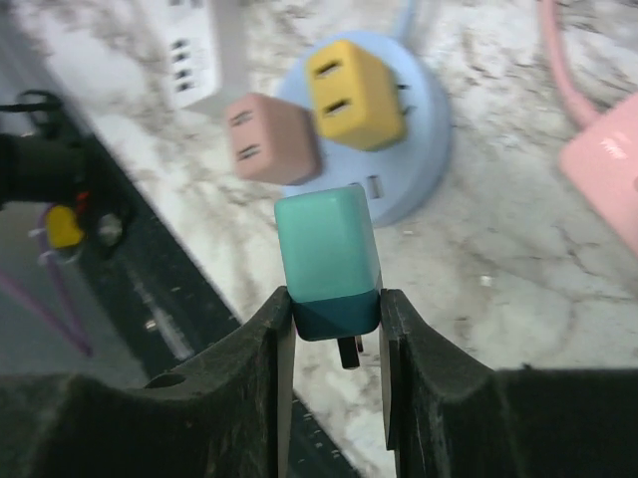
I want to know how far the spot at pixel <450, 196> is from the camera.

0.233 m

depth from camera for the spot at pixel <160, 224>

0.390 m

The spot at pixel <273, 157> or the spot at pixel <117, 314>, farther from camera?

the spot at pixel <117, 314>

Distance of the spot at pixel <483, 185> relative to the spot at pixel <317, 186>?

0.092 m

